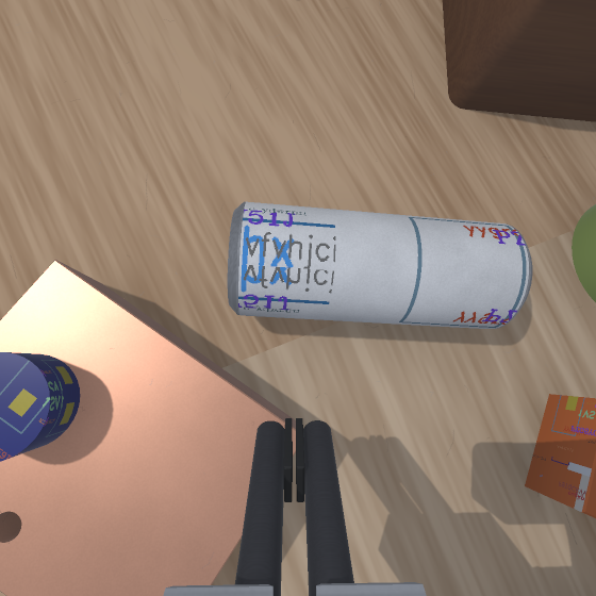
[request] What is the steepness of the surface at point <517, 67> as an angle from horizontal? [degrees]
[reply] about 90 degrees
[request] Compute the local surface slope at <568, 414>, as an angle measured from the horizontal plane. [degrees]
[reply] about 90 degrees
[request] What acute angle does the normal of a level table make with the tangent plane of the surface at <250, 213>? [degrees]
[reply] about 58 degrees
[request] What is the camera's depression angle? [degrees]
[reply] about 78 degrees
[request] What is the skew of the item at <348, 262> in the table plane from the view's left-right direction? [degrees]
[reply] about 2 degrees
